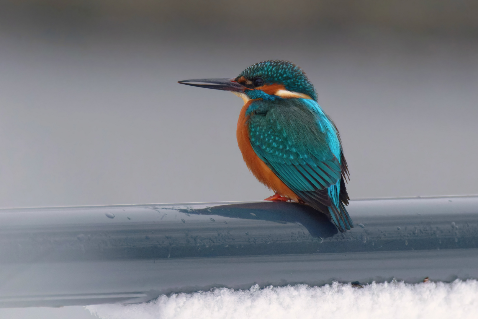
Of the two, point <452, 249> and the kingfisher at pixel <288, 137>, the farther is the kingfisher at pixel <288, 137>.
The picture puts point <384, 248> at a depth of 0.24 m.
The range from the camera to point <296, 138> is 0.32 m.
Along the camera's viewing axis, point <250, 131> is 0.33 m out.
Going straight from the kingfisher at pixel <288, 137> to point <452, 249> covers 0.11 m.
